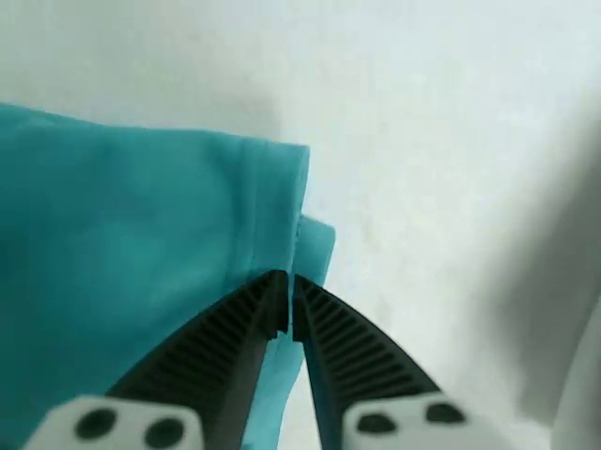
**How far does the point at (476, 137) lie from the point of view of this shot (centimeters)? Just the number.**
15.0

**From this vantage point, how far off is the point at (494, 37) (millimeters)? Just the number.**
144

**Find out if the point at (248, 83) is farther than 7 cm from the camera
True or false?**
true

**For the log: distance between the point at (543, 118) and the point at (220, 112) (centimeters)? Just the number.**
11.3

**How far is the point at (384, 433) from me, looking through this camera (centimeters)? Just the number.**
7.2

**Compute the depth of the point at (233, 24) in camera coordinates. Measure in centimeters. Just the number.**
14.5

